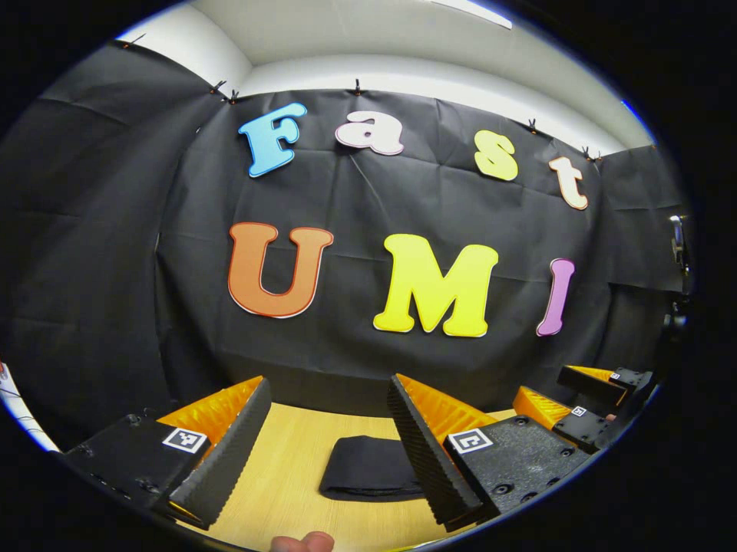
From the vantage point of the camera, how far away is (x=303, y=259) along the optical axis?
65.7 centimetres

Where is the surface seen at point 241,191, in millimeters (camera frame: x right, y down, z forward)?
(-403, -320, 678)

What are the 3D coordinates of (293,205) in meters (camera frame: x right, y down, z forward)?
(-0.216, -0.241, 0.675)

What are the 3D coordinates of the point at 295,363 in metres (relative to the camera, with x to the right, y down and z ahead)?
(-0.199, 0.280, 0.629)

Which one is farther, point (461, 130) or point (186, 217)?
point (461, 130)

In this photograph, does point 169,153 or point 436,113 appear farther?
point 436,113

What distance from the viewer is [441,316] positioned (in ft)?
2.17

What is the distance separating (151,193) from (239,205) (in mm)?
337

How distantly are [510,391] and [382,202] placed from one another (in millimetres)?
837

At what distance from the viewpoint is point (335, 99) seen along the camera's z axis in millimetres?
712

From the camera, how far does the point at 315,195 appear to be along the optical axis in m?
0.68

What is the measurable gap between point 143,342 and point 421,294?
2.955 ft

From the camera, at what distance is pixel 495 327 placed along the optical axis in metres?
0.67

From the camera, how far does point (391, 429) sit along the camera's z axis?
59.4 cm

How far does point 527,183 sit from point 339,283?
0.80 meters

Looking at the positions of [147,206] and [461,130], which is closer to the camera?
[147,206]

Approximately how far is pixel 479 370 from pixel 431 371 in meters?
0.16

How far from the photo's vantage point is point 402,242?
657mm

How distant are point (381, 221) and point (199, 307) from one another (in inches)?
24.59

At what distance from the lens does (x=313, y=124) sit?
697 millimetres

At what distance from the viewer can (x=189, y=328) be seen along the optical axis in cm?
62.2
